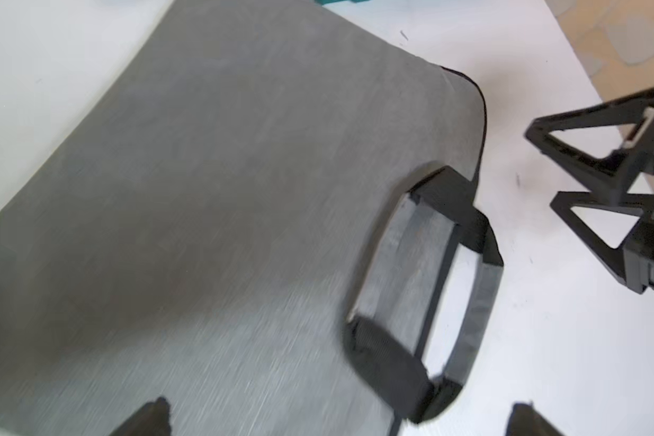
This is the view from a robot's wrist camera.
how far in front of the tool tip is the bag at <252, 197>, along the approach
19 centimeters.

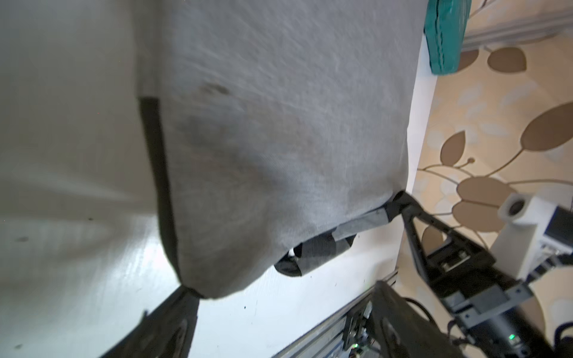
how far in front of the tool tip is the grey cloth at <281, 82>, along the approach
4 centimeters.

